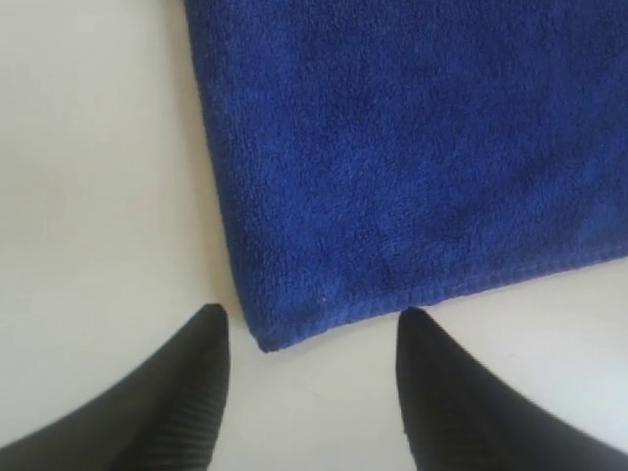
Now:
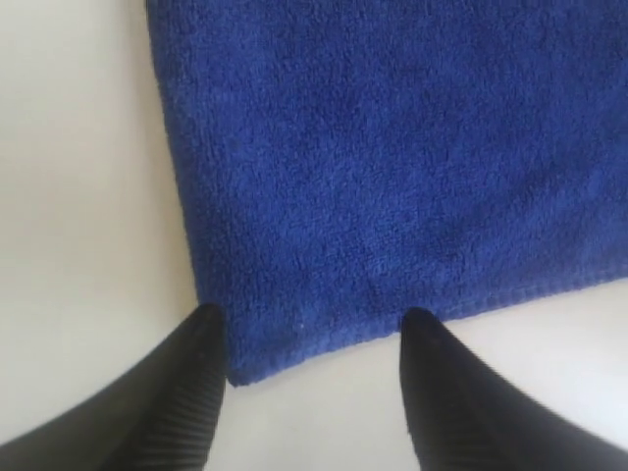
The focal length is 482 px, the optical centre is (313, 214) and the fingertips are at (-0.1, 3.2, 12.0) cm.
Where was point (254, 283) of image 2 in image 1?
[282, 261]
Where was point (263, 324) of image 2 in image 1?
[290, 297]
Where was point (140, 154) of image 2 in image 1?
[182, 147]
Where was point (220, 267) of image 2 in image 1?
[253, 246]
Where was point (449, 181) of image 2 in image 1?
[456, 169]
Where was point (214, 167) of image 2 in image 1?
[247, 158]
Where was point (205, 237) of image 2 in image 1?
[240, 220]
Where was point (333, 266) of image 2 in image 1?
[351, 247]
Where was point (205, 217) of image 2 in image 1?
[240, 202]
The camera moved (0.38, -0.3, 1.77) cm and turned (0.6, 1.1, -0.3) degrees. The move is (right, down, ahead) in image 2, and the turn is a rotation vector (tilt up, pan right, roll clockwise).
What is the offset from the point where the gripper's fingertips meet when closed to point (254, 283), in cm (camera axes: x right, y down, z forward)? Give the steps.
Match in image 1: (282, 261)
Lens distortion: small
Corrected for the turn = (282, 261) rotated by (-0.6, -1.1, 0.3) degrees = (272, 266)
Parallax in x = 272 − 254 = 18 px
Pixels from centre = 272 − 313 = -41 px
Depth = (focal length × move right − pixels from centre × move ahead) / parallax = (482 × 0.38 − (-41) × 1.77) / 18 = (183.16 − (-72.57)) / 18 = 255.73 / 18 = 14.2 cm
Right of the camera = (x − centre x) × depth / focal length = (254 − 313) × 14.2 / 482 = -1.7 cm
Down from the camera = (y − centre y) × depth / focal length = (283 − 214) × 14.2 / 482 = 2.0 cm
From the fingertips = (right, down, depth) − fingertips = (-1.7, 2.0, 14.2) − (-0.1, 3.2, 12.0) = (-1.6, -1.2, 2.2) cm
Would closing now pinch that exact spot? no
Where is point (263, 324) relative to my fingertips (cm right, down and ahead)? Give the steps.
Match in image 1: (290, 297)
Lens distortion: small
Corrected for the turn = (290, 297) rotated by (-0.6, -1.1, 0.3) degrees = (280, 302)
Parallax in y = 302 − 324 = -22 px
Pixels from centre = 302 − 214 = 88 px
Depth = (focal length × move down − pixels from centre × move ahead) / parallax = (482 × (-0.3) − 88 × 1.77) / (-22) = (-144.6 − 155.76) / (-22) = -300.36 / (-22) = 13.7 cm
Right of the camera = (x − centre x) × depth / focal length = (263 − 313) × 13.7 / 482 = -1.4 cm
Down from the camera = (y − centre y) × depth / focal length = (324 − 214) × 13.7 / 482 = 3.1 cm
From the fingertips = (right, down, depth) − fingertips = (-1.4, 3.1, 13.7) − (-0.1, 3.2, 12.0) = (-1.3, -0.1, 1.7) cm
Would closing now pinch that exact spot? no
